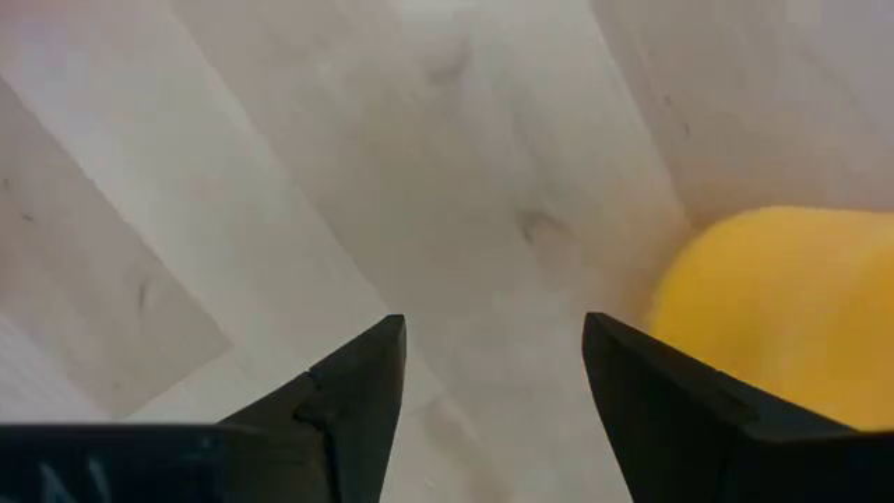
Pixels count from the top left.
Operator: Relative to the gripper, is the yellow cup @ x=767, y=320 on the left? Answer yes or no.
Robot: no
